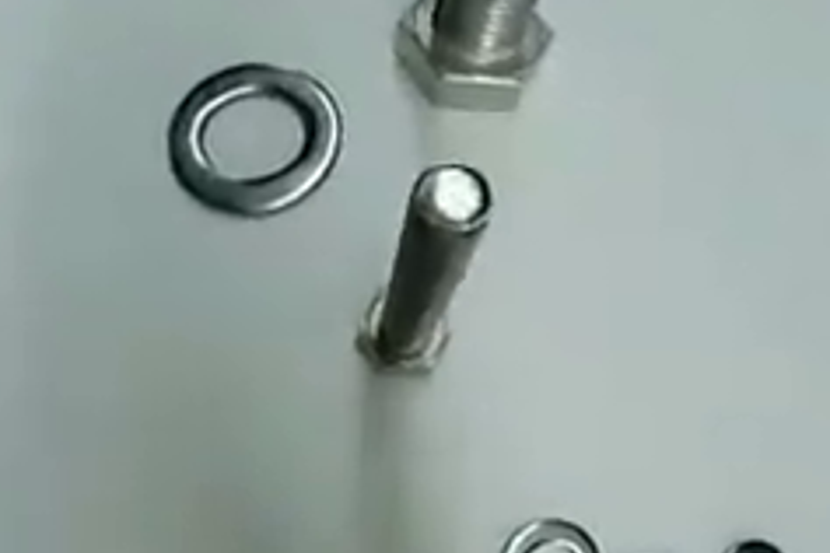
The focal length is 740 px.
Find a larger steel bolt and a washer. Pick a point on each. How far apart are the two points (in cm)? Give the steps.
Larger steel bolt: pixel (471, 40), depth ~ 13.8 cm
Washer: pixel (274, 194), depth ~ 14.6 cm
Difference in the image plane ~ 4.9 cm
Depth difference = 14.6 - 13.8 = 0.8 cm
Straight-line distance = sqrt(difference in the image plane**2 + depth difference**2) = sqrt(4.9**2 + 0.8**2) = 5.0 cm
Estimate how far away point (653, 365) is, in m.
0.139
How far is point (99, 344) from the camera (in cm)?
13.8
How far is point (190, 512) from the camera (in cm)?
13.0
